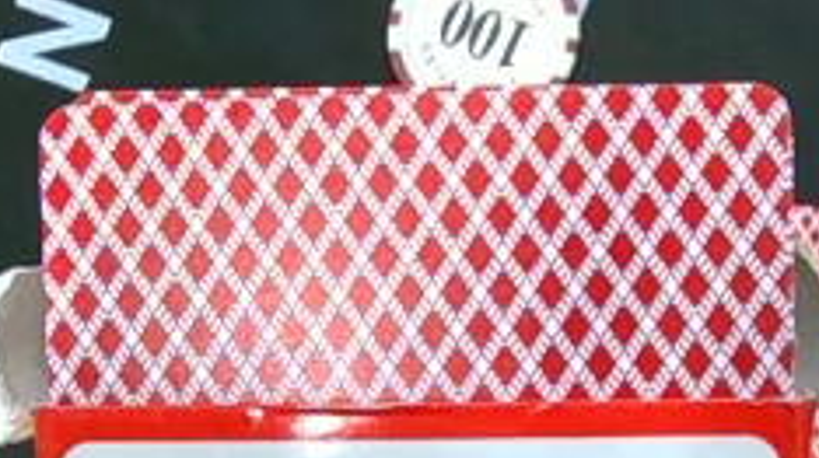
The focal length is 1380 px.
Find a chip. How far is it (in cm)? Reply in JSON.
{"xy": [481, 12], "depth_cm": 28.6}
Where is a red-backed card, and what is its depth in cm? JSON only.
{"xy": [390, 246], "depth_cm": 11.4}
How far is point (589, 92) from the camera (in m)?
0.114
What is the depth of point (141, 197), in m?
0.115
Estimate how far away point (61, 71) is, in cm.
29.7
